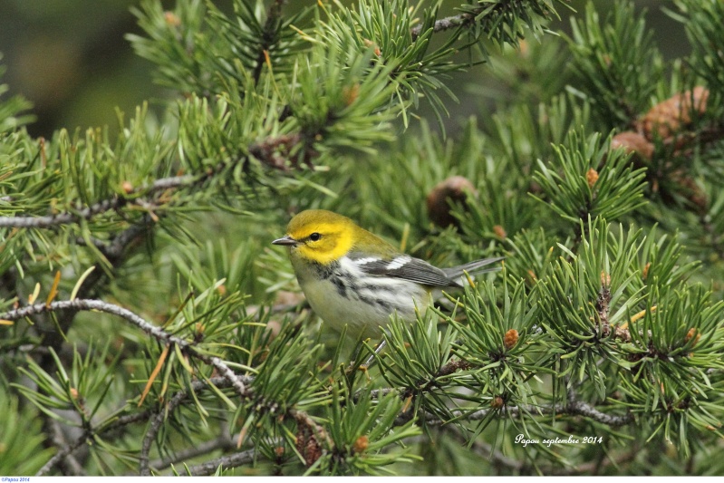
**How much does the small yellow bird at 362,273 measure along its longest side?**
approximately 0.120 meters

